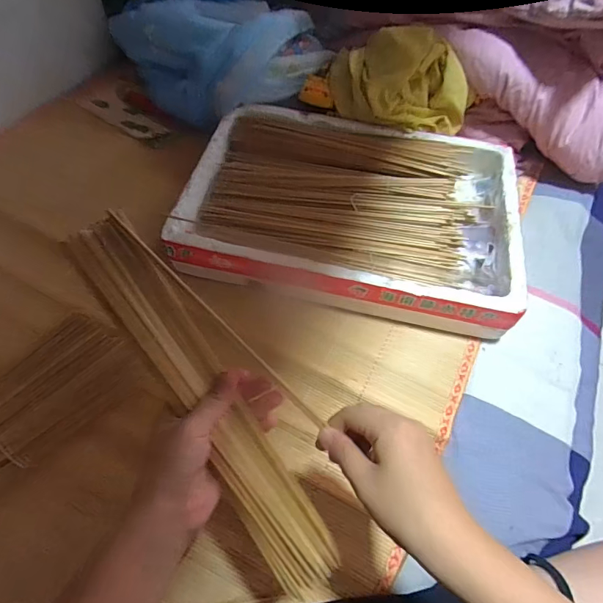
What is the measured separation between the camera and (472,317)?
51.9cm

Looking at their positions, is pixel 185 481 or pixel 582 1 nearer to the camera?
pixel 185 481

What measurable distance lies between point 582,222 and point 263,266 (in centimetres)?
54.6

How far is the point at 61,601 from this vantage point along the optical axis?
26.7 cm

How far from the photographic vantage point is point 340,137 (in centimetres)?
66.4

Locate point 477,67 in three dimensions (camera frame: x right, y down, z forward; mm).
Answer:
(276, -368, 647)

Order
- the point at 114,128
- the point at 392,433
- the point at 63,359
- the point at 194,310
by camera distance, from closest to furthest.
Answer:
the point at 392,433 < the point at 194,310 < the point at 63,359 < the point at 114,128

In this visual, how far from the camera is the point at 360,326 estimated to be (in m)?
0.555

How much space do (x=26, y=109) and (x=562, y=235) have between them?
0.946 m

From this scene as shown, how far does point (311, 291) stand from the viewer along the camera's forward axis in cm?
53.0

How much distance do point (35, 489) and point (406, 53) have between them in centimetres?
75.6

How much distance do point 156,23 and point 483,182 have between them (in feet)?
2.021

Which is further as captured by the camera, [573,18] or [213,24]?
[213,24]

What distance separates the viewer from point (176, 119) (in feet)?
2.576

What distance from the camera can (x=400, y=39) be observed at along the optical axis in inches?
25.08

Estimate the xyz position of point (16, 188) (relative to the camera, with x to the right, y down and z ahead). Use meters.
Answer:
(-0.443, -0.175, 0.640)

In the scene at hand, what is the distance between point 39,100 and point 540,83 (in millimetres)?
840

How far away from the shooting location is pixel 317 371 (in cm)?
52.3

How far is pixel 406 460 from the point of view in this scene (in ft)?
0.925

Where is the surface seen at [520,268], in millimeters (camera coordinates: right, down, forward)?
(281, -43, 528)

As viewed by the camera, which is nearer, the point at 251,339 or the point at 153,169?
the point at 251,339

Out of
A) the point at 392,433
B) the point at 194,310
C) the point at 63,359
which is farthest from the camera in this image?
the point at 63,359

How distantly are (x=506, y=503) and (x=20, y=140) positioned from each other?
0.887 m
